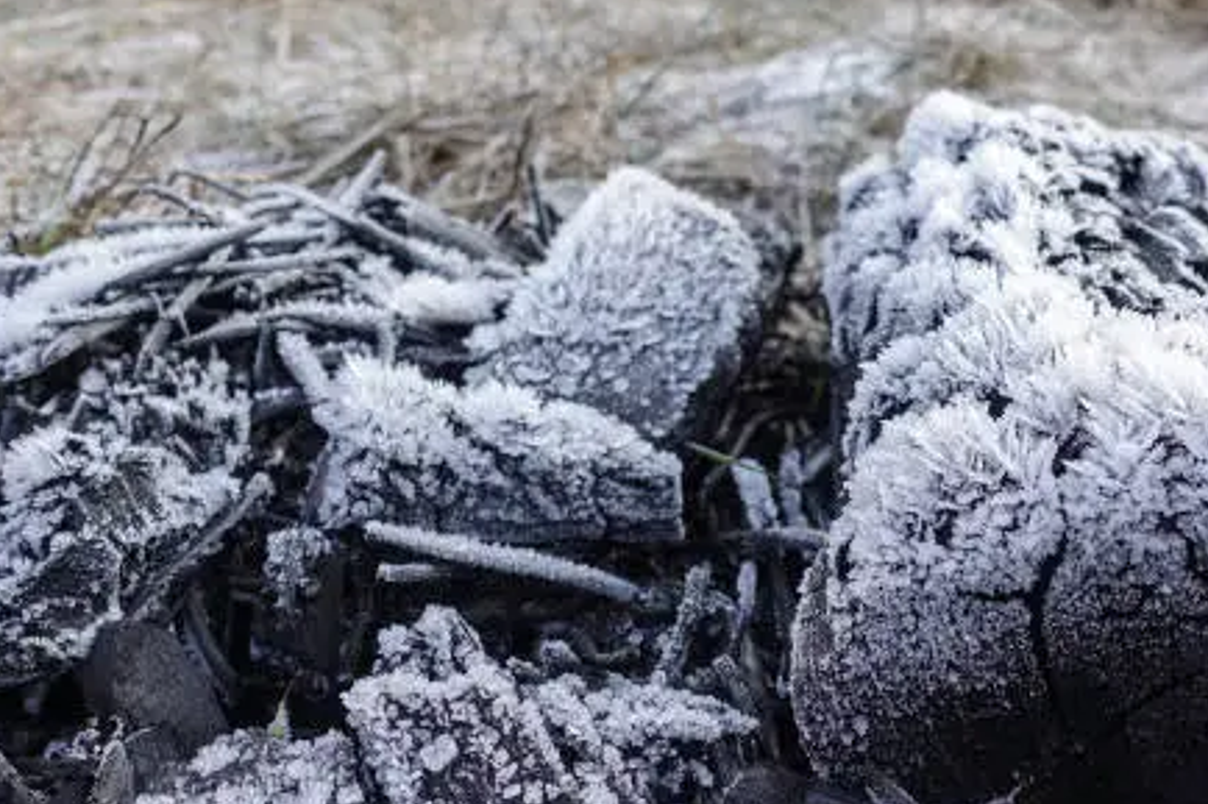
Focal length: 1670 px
Prompt: How far away does the frost-covered log near (485, 463) sit from the point where this was shot (cm)? Round it. Spell it out.
Response: Forty centimetres

Prompt: what is distance of the spot at pixel (54, 452) to the camera
Report lengths in cm. Round it. Spell it out.
Response: Thirty-nine centimetres

Prompt: How far is the spot at pixel (424, 474) from where the picture was taken (cm)? Round it. Spell it out.
Response: Forty centimetres

Prompt: The spot at pixel (499, 513) — depth (cm)? Round it. Spell it out.
Response: Forty centimetres

Prompt: How far is the spot at pixel (210, 474) from me, looking through this camera (cm)? Round it. Spell it out.
Response: Forty-one centimetres

Prompt: Can you estimate how far the spot at pixel (210, 474) is from the spot at pixel (424, 474) (cm)? Round it. Spell it out.
Response: Five centimetres

